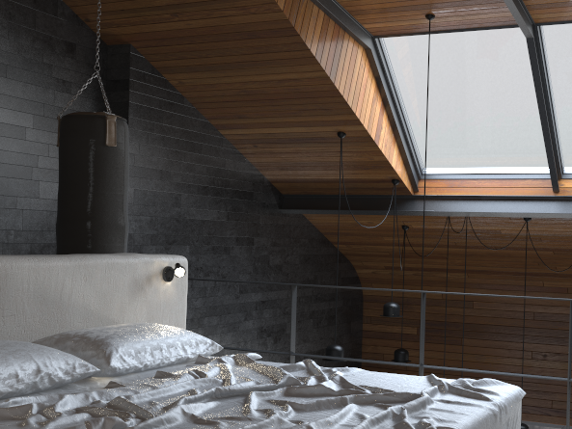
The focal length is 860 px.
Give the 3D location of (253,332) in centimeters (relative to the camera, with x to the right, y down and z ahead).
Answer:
(-31, 112, 812)

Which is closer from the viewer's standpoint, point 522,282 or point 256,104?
point 256,104

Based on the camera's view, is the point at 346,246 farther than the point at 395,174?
Yes

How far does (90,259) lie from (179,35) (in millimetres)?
2593

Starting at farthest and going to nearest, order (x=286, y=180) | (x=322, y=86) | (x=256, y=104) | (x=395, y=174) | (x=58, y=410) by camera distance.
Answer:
(x=286, y=180), (x=395, y=174), (x=256, y=104), (x=322, y=86), (x=58, y=410)

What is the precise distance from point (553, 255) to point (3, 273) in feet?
21.0

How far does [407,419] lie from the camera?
105 inches

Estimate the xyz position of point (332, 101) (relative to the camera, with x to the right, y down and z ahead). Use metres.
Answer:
(0.36, -0.87, 6.64)

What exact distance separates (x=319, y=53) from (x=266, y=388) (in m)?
3.45

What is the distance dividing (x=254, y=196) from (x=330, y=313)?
2172mm

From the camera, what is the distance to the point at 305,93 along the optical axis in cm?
661

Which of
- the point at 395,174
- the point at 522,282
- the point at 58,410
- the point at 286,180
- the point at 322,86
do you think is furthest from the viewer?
the point at 522,282

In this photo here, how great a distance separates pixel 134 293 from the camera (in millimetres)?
4380

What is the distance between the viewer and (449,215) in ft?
25.6

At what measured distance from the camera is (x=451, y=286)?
988cm

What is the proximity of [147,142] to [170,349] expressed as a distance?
308 cm

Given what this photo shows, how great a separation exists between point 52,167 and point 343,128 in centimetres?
233

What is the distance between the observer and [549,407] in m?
9.41

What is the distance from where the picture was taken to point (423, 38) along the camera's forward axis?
6.90 m

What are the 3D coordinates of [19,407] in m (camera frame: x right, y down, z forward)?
(-0.83, 0.61, 2.72)

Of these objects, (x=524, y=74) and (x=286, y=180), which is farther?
(x=286, y=180)

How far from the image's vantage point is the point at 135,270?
439cm

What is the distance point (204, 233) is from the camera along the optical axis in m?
7.36
